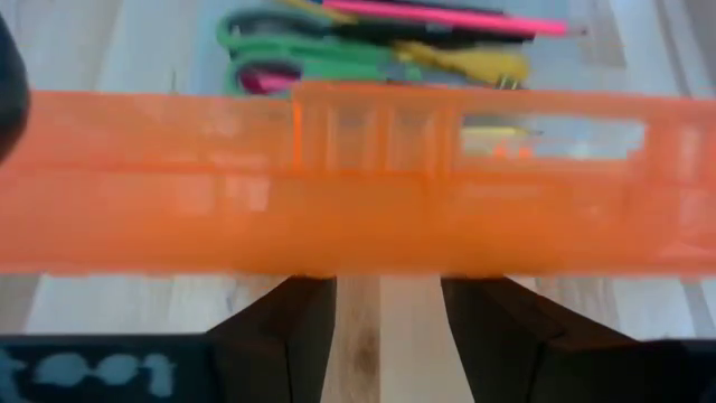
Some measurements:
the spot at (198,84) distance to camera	222 mm
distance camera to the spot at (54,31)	226 mm
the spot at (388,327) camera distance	188 mm
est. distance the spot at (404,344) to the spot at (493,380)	117 mm
